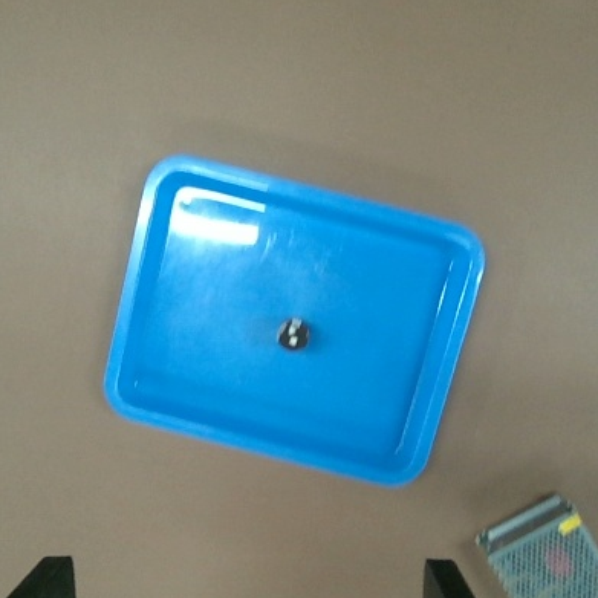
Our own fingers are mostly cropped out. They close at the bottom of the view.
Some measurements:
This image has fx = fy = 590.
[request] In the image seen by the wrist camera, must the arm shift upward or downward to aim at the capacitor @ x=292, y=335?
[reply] up
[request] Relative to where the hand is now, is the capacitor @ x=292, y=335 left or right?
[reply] right
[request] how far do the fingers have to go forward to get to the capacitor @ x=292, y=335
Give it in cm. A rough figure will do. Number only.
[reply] 41
